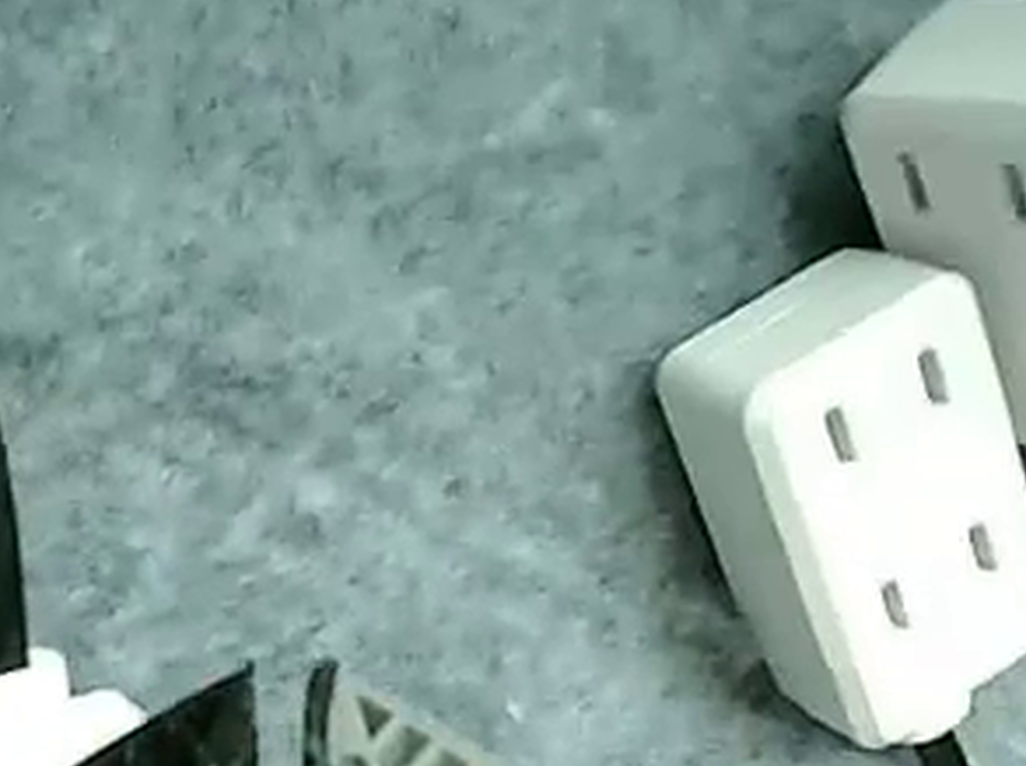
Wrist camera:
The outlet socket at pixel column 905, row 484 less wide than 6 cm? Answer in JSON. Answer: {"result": true}
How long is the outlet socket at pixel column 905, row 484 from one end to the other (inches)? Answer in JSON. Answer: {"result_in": 2}
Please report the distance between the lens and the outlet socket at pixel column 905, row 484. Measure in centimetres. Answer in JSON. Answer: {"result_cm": 17}
